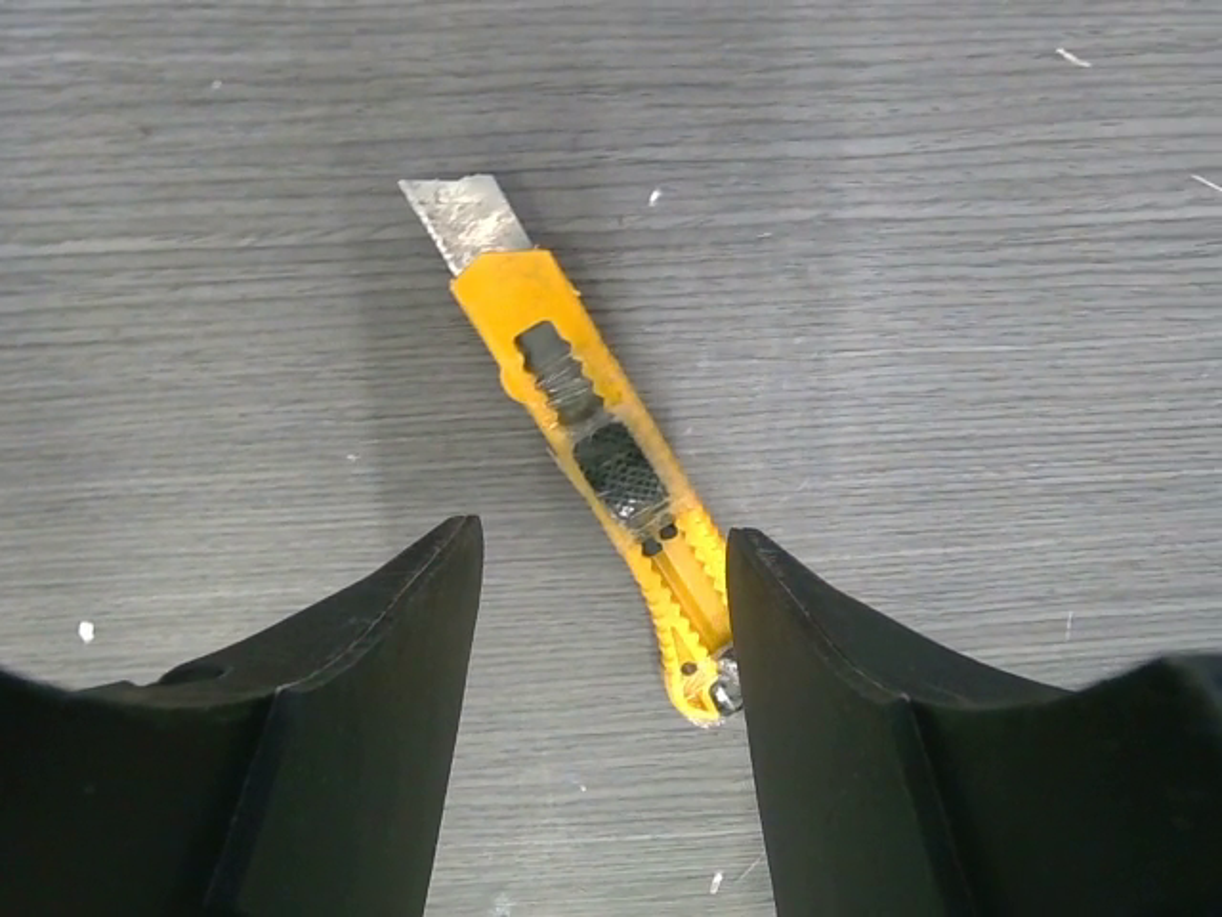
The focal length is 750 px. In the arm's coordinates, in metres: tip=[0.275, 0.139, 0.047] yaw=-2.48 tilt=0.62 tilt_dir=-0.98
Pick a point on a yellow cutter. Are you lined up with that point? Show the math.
Yellow cutter: pixel (510, 287)
Going straight down, the gripper lands at: (596, 511)
Gap right in the image ≈ -0.018 m
Gap up in the image ≈ 0.050 m
Image right, in the arm's axes = (cos(yaw), sin(yaw)) = (cos(-2.48), sin(-2.48)) = (-0.789, -0.614)
Image up, in the arm's axes = (-sin(yaw), cos(yaw)) = (0.614, -0.789)
Move = gap right · image right + gap up · image up = -0.018 · (-0.789, -0.614) + 0.050 · (0.614, -0.789) = (0.045, -0.028) m
Goal = tip + move = (0.275, 0.139) + (0.045, -0.028) = (0.320, 0.111) m
Distance to move = √(0.045² + (-0.028)²) = 0.053 m
Lined up (within 0.02 m)? 0.053 ≥ 0.02, so no
